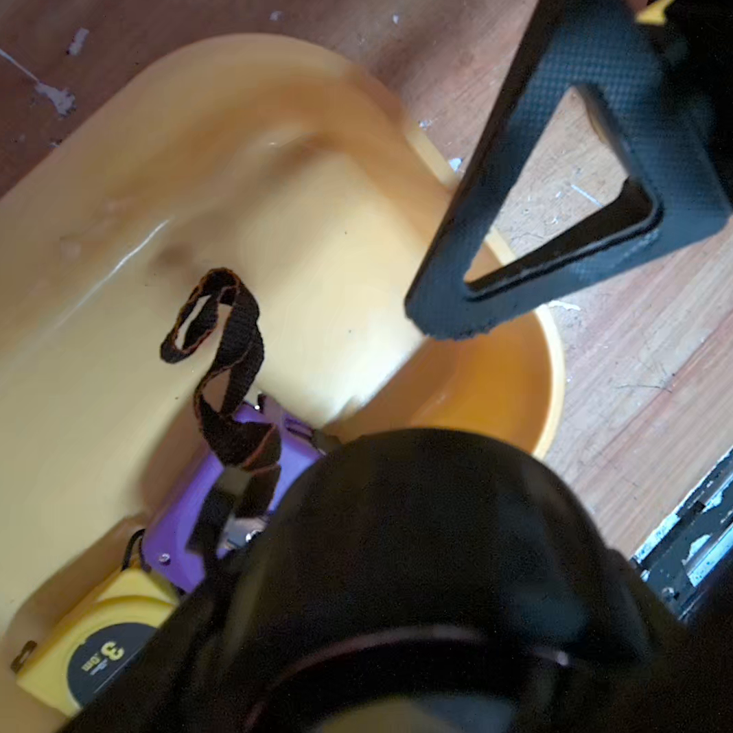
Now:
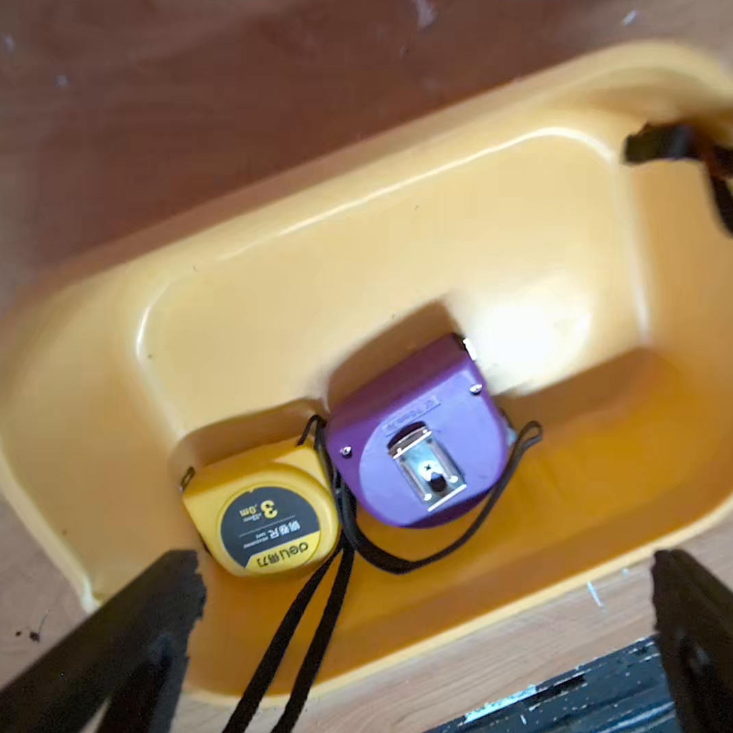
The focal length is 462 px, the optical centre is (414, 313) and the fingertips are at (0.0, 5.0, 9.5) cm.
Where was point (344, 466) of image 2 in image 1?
[168, 572]
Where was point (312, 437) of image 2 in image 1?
[137, 556]
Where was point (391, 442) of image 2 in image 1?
[194, 532]
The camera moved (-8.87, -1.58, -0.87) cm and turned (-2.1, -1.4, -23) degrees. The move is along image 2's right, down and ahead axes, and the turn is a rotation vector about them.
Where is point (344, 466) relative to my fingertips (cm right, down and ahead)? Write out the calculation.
Match in image 1: (168, 572)
Lens distortion: small
Corrected for the turn = (168, 572) rotated by (2.1, 1.4, 23) degrees = (110, 437)
Shift in x = 110 - 344 = -234 px
Pixels from centre = 110 - 414 = -304 px
Depth = (focal length * move right - pixels from centre * move ahead) / shift = (462 * (-8.87) - (-304) * (-0.87)) / (-234) = (-4097.94 - 264.48) / (-234) = -4362.42 / (-234) = 18.6 cm
Right of the camera ~ -2.8 cm
Down from the camera ~ 5.8 cm
Offset = (right, down, depth) - fingertips = (-2.8, 5.8, 18.6) - (0.0, 5.0, 9.5) = (-2.8, 0.8, 9.1) cm
Is that point where the fingertips would close? no
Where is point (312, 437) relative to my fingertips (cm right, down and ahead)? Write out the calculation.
Match in image 1: (137, 556)
Lens distortion: small
Corrected for the turn = (137, 556) rotated by (2.1, 1.4, 23) degrees = (88, 411)
Shift in x = 88 - 312 = -224 px
Pixels from centre = 88 - 414 = -326 px
Depth = (focal length * move right - pixels from centre * move ahead) / shift = (462 * (-8.87) - (-326) * (-0.87)) / (-224) = (-4097.94 - 283.62) / (-224) = -4381.56 / (-224) = 19.6 cm
Right of the camera ~ -4.3 cm
Down from the camera ~ 4.9 cm
Offset = (right, down, depth) - fingertips = (-4.3, 4.9, 19.6) - (0.0, 5.0, 9.5) = (-4.3, -0.1, 10.1) cm
Is that point where the fingertips would close? no
